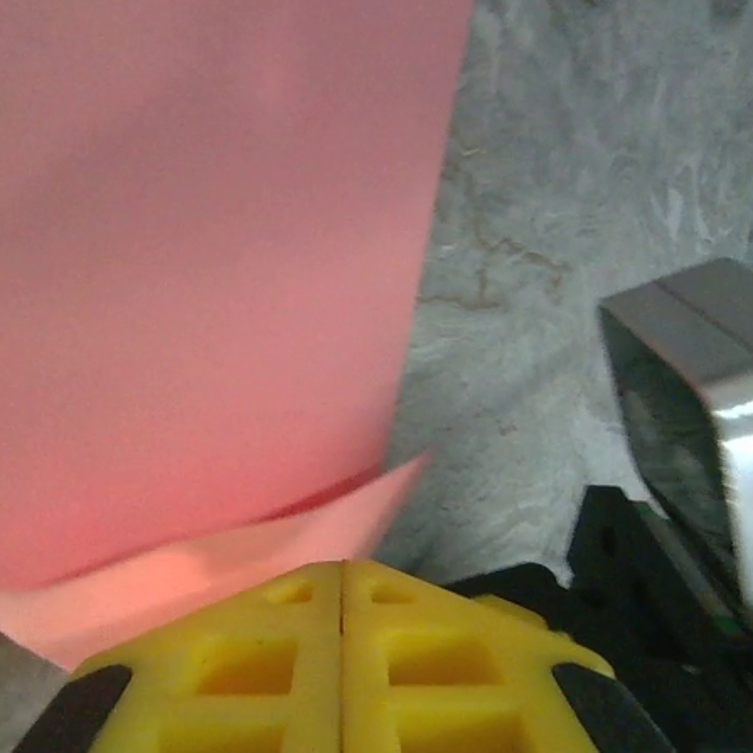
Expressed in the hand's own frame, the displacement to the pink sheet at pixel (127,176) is 27 mm to the left, 55 mm up and 17 mm forward.
